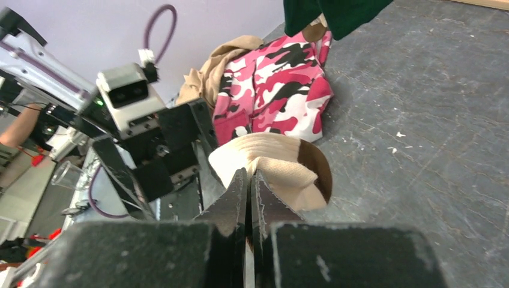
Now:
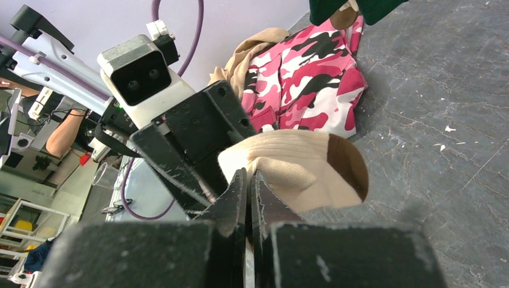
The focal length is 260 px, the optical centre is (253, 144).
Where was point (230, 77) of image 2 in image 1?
[206, 80]
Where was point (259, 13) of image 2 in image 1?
[235, 20]
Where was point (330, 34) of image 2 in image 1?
[301, 45]
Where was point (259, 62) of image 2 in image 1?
[234, 67]
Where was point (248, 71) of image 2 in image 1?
[223, 74]
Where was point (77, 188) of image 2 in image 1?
[27, 191]
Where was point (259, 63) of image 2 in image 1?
[234, 68]
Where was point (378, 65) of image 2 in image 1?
[343, 76]
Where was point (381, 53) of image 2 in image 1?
[346, 65]
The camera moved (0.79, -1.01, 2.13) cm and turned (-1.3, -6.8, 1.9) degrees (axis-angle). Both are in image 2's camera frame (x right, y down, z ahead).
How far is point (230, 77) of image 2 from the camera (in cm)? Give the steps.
In image 1: (206, 80)
Lens distortion: small
With the camera's turn undone = (206, 80) rotated by (1.3, 6.8, -1.9) degrees = (235, 76)
Disparity in x = 235 - 230 = 5 px, too small to triangulate
Estimated depth ≈ 60.3 cm
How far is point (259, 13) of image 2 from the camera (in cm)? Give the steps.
In image 1: (235, 20)
Lens distortion: small
With the camera's turn undone = (235, 20) rotated by (1.3, 6.8, -1.9) degrees = (262, 13)
Disparity in x = 262 - 259 = 3 px, too small to triangulate
Estimated depth ≈ 73.3 cm
